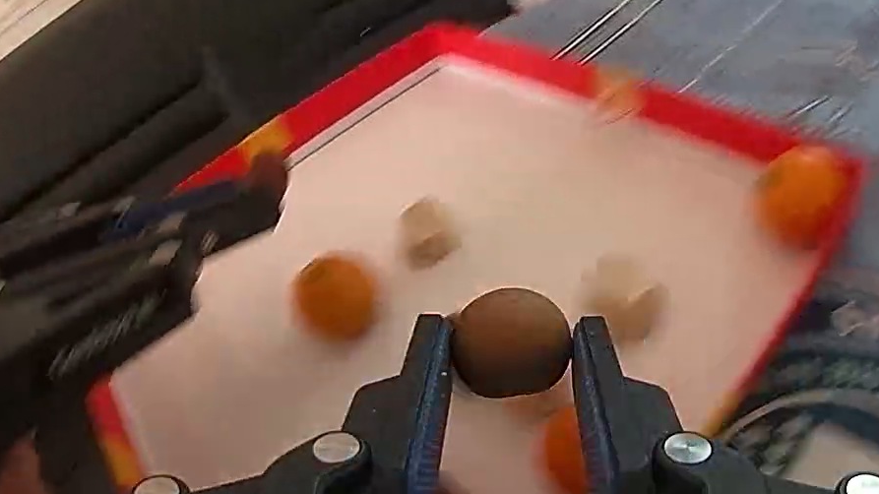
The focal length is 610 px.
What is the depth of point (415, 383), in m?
0.095
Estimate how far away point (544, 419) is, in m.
0.174
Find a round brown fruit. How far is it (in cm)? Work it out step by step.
Pixel: (514, 341)
Opposite edges: (503, 287), (518, 396)
Span in pixels = sqrt((518 - 503)**2 + (396 - 287)**2) = 110 px
Actual span ~ 2.2 cm
Depth = focal length * actual span / span in pixels = 610 * 2.2 / 110 = 12.2 cm
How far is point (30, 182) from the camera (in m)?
0.743
